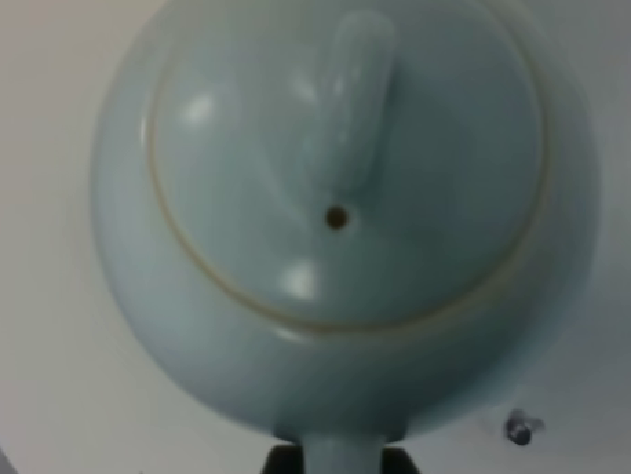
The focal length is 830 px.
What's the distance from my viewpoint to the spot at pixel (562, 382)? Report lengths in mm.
227 mm.
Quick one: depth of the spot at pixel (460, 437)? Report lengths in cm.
The camera is 24.4 cm from the spot at pixel (460, 437).
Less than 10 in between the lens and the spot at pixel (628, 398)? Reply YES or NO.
YES.
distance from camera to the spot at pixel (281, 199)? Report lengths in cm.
I'd say 8.7 cm.
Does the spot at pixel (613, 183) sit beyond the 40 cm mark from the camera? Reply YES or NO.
NO.
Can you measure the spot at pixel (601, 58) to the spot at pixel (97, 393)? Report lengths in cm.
I'd say 20.0 cm.
